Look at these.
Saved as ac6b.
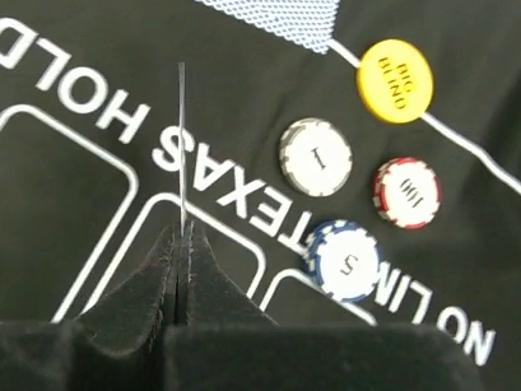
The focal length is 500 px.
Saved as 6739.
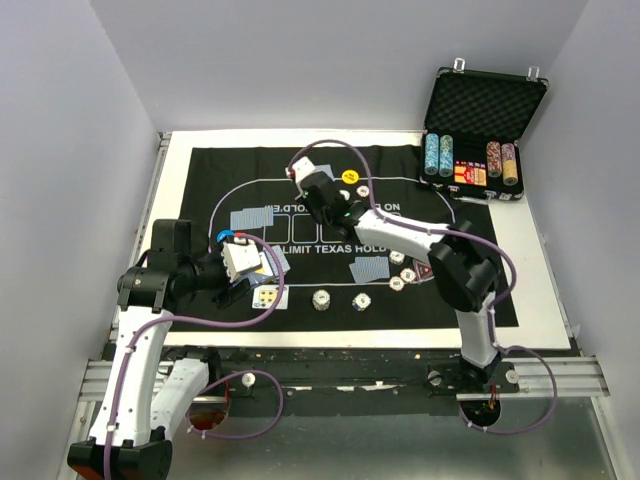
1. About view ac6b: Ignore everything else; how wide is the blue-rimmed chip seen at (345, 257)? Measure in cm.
From the image, the width of the blue-rimmed chip seen at (345, 257) is estimated at 4.6 cm.
